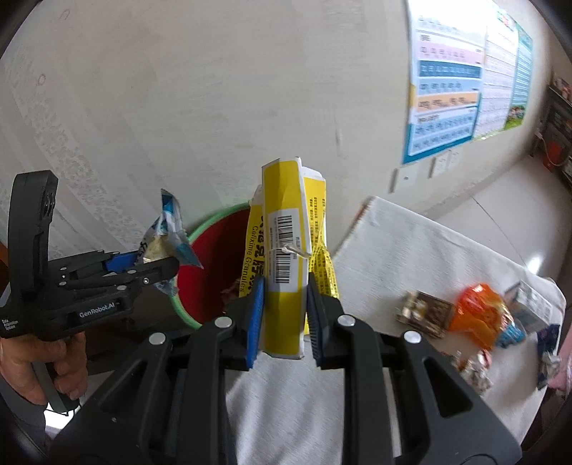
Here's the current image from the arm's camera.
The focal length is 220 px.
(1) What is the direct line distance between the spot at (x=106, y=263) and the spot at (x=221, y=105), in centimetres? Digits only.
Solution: 26.5
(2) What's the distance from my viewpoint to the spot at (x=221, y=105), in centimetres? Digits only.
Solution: 29.0
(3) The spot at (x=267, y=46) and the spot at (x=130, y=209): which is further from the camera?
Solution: spot at (x=130, y=209)
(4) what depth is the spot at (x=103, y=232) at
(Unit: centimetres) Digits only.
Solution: 35.9
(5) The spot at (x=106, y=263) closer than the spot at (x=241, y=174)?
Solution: Yep
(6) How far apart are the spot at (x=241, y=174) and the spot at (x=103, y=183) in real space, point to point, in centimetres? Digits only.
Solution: 26.9
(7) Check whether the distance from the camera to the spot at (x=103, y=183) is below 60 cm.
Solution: Yep
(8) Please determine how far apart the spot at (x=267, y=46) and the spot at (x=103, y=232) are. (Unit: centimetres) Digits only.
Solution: 47.5
